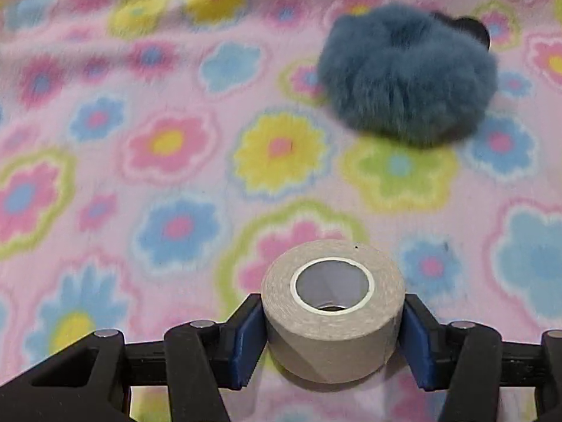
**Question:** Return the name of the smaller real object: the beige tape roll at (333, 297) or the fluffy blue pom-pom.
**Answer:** beige tape roll

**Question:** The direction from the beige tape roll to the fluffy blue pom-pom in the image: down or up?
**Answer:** up

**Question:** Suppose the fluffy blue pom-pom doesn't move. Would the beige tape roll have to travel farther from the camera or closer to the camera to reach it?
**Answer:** farther

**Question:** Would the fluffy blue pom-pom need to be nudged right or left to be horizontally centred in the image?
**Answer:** left

